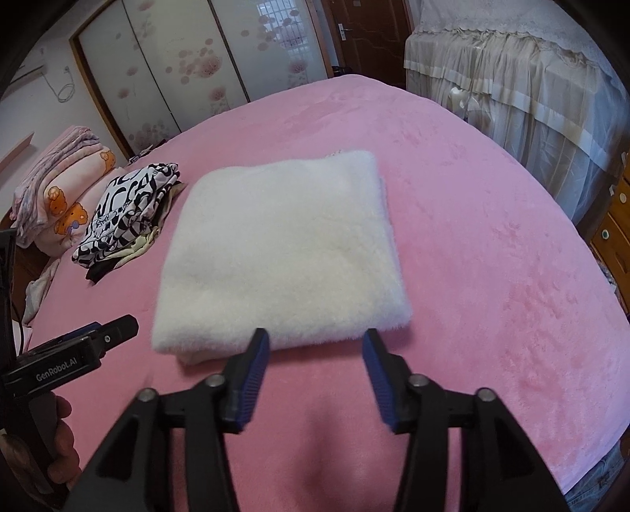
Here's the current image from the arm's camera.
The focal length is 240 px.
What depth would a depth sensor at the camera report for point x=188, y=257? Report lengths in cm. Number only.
24.2
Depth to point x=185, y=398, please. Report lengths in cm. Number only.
6.9
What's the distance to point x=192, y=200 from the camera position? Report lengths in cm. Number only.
31.9
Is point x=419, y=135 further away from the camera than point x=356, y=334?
yes
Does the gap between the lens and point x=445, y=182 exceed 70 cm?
no
